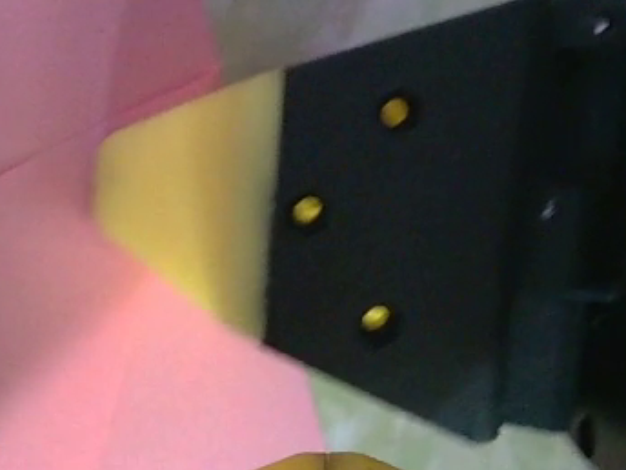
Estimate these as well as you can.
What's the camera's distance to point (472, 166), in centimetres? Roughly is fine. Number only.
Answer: 9
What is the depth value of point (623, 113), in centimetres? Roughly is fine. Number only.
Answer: 10
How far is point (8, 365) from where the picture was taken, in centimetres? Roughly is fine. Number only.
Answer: 11
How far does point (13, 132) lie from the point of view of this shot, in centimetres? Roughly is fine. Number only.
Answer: 11
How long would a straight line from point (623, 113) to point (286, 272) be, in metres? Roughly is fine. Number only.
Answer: 0.05
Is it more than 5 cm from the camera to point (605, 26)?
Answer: Yep
